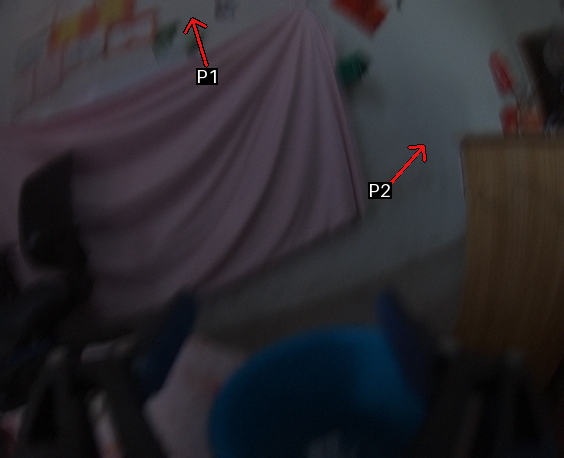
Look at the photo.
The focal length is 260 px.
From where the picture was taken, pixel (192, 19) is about 34.5 inches away.
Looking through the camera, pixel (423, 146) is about 51.5 inches away.
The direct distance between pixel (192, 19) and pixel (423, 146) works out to 56.9 inches.
